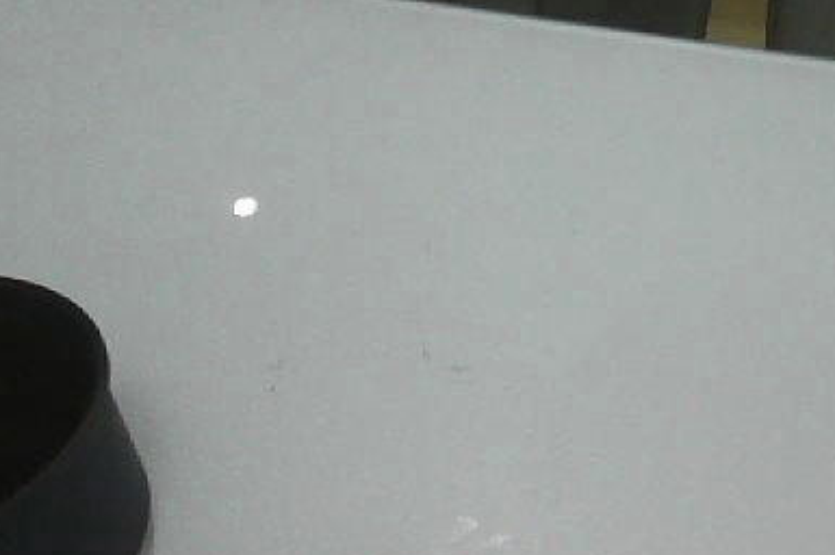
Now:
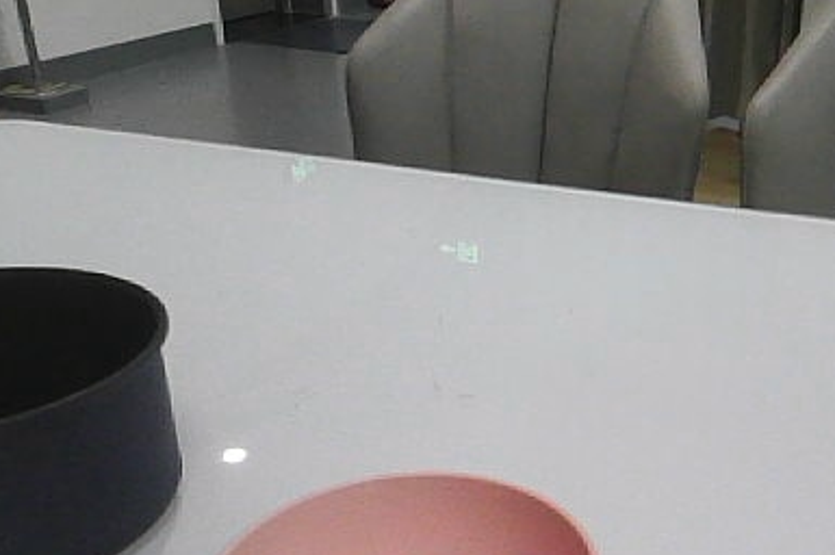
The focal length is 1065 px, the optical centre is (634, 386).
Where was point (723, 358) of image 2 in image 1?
[741, 296]
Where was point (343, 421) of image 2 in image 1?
[325, 406]
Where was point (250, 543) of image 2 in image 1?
out of view
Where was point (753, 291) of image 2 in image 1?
[777, 188]
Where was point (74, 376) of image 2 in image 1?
[25, 373]
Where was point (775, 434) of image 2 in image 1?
[795, 412]
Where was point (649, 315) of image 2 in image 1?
[659, 230]
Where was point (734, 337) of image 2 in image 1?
[753, 261]
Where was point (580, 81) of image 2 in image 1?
out of view
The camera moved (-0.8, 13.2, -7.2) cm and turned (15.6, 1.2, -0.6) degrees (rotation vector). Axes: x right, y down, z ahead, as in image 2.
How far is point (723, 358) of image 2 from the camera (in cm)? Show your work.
Match in image 1: (741, 296)
Lens distortion: small
Corrected for the turn = (741, 296) rotated by (-15.6, -1.2, 0.6) degrees = (719, 590)
Disparity in y = 590 - 358 = 232 px
Pixels from centre = 590 - 386 = 204 px
Depth = (focal length · move down - pixels from centre · move ahead) / disparity = (1065 · 13.2 - 204 · (-7.2)) / 232 = (14058 - (-1468.8)) / 232 = 15526.8 / 232 = 66.9 cm
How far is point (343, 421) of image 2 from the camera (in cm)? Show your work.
Match in image 1: (325, 406)
Lens distortion: small
Corrected for the turn = (325, 406) rotated by (-15.6, -1.2, 0.6) degrees = (285, 703)
Disparity in y = 703 - 421 = 282 px
Pixels from centre = 703 - 386 = 317 px
Depth = (focal length · move down - pixels from centre · move ahead) / disparity = (1065 · 13.2 - 317 · (-7.2)) / 282 = (14058 - (-2282.4)) / 282 = 16340.4 / 282 = 57.9 cm
